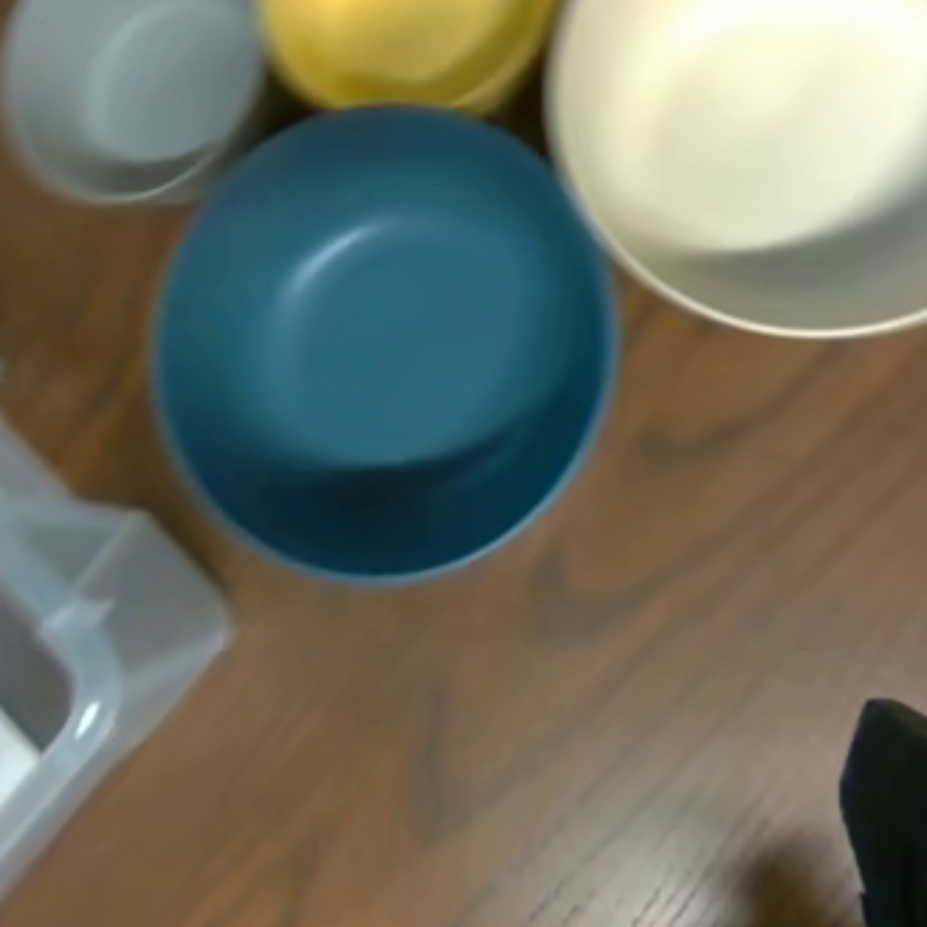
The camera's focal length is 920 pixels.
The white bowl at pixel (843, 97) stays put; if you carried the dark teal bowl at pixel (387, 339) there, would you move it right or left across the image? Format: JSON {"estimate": "right"}
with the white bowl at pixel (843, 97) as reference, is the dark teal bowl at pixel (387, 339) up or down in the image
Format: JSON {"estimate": "down"}
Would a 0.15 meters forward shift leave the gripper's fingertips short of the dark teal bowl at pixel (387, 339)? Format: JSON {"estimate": true}
